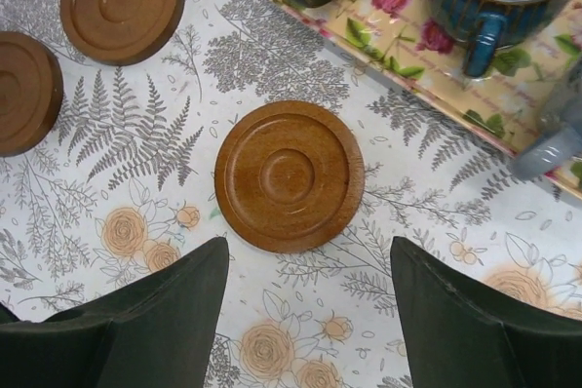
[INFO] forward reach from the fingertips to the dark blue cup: 0.131 metres
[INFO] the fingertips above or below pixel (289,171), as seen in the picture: below
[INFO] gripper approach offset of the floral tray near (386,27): 0.190 metres
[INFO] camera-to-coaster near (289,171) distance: 0.278 metres
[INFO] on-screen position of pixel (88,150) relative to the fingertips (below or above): above
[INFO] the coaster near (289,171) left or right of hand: left
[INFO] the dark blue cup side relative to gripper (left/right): right
